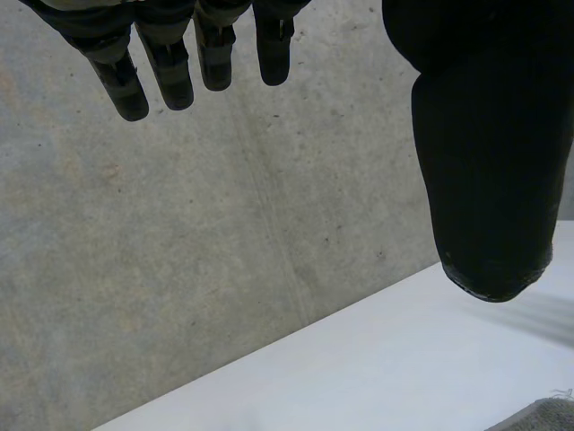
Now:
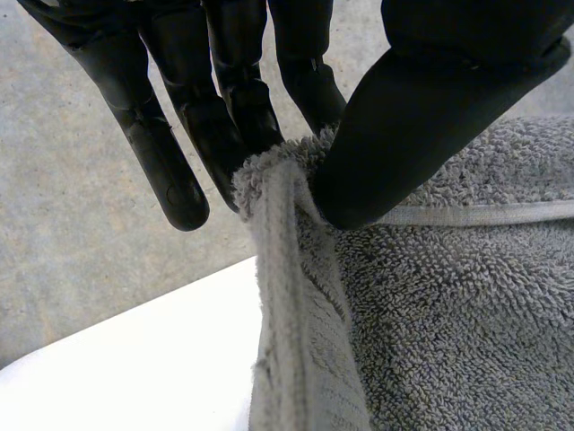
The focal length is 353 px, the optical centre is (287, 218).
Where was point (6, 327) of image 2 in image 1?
out of view
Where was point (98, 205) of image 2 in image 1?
[110, 310]
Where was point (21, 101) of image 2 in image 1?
[47, 218]
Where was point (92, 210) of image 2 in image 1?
[105, 315]
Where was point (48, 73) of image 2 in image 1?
[73, 192]
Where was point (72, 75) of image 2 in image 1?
[94, 193]
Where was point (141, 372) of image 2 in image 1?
out of view
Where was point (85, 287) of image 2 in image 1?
[94, 389]
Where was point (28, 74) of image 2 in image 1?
[55, 195]
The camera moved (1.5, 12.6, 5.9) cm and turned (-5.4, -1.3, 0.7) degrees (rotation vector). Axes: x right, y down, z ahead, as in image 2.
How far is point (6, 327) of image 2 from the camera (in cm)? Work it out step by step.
Match in image 1: out of view, so can't triangulate
Estimated depth ≈ 55.0 cm
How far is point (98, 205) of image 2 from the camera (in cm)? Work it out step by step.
Match in image 1: (110, 310)
Lens distortion: small
With the camera's turn undone = (110, 310) rotated by (5.4, 1.3, -0.7) degrees = (124, 276)
Parallax in y = 276 − 205 = 71 px
Pixels from centre = 276 − 218 = 58 px
Depth = (focal length × move down − pixels from centre × move ahead) / parallax = (353 × 12.6 − 58 × 5.9) / 71 = (4447.8 − 342.2) / 71 = 4105.6 / 71 = 57.8 cm
